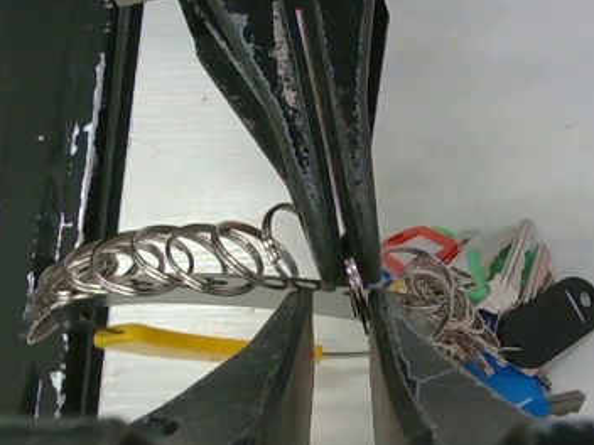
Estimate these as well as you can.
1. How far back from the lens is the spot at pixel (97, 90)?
30.5 centimetres.
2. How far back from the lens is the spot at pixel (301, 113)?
12.5 centimetres.
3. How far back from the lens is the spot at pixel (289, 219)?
27.4 centimetres.
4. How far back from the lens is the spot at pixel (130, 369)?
26.1 centimetres.
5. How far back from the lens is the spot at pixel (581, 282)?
24.1 centimetres.
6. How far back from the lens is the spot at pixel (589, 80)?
27.6 centimetres.
